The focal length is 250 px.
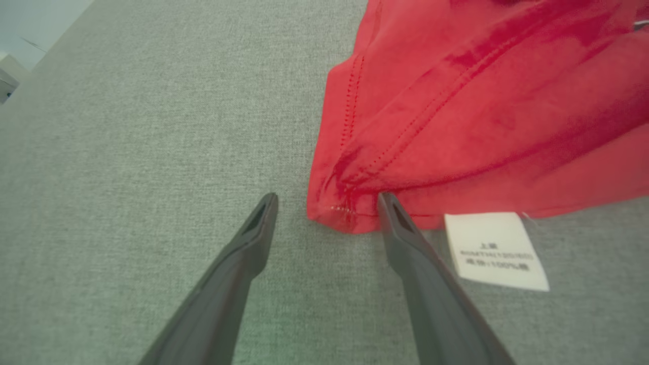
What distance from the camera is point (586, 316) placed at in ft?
0.302

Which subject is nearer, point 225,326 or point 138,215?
point 225,326

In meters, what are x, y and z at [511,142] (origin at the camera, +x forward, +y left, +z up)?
(0.109, -0.085, 0.023)

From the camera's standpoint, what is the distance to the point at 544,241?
10.2 cm

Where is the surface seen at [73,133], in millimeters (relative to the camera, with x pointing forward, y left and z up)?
(143, 153, 36)

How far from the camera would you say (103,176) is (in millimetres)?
128

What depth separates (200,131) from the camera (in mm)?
132

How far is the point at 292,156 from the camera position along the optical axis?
0.123 m

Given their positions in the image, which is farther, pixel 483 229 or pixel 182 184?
pixel 182 184

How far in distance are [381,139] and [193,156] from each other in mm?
95

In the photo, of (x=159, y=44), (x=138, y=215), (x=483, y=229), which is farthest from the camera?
(x=159, y=44)

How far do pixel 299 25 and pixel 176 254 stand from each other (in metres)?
0.158

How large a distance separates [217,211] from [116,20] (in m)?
0.220

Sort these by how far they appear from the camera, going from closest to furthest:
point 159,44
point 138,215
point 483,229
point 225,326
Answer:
1. point 225,326
2. point 483,229
3. point 138,215
4. point 159,44

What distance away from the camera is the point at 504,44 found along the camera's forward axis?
126 millimetres

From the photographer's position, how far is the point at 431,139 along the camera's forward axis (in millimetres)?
110

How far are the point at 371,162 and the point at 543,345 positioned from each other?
0.326 ft

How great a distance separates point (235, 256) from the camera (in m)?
0.076

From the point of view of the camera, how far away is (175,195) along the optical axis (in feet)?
0.394

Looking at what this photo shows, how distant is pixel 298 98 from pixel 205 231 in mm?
85

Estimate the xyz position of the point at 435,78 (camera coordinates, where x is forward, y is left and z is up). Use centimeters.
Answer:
(11.9, -5.4, 5.6)

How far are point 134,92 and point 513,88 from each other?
0.216 m

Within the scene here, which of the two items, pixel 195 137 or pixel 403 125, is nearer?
pixel 403 125
